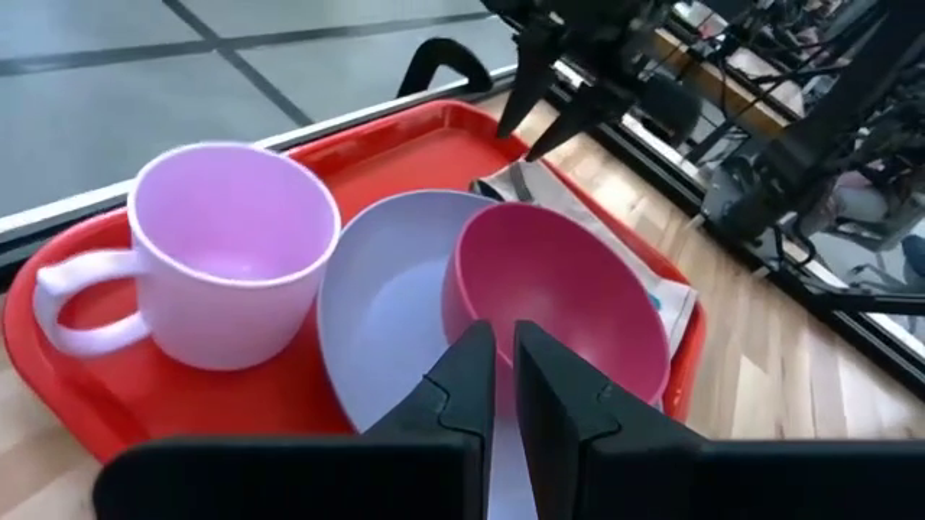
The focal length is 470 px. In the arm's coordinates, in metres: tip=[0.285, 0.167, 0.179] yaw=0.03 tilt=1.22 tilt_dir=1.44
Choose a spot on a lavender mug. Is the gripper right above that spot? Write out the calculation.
Lavender mug: at (233, 211)
Going straight down, the gripper lands: below the picture
Error right in the picture ~ -0.100 m
Error up in the picture ~ 0.139 m
Picture right, in the arm's axes = (cos(yaw), sin(yaw)) = (cos(0.03), sin(0.03)) = (1.000, 0.030)
Picture up, in the arm's axes = (-sin(yaw), cos(yaw)) = (-0.030, 1.000)
Move = error right * picture right + error up * picture up = -0.100 * (1.000, 0.030) + 0.139 * (-0.030, 1.000) = (-0.104, 0.136) m
Goal = tip + move = (0.285, 0.167) + (-0.104, 0.136) = (0.181, 0.303) m
Distance to move = sqrt((-0.104)**2 + 0.136**2) = 0.171 m
Lined up (within 0.02 m)? 0.171 >= 0.02, so no
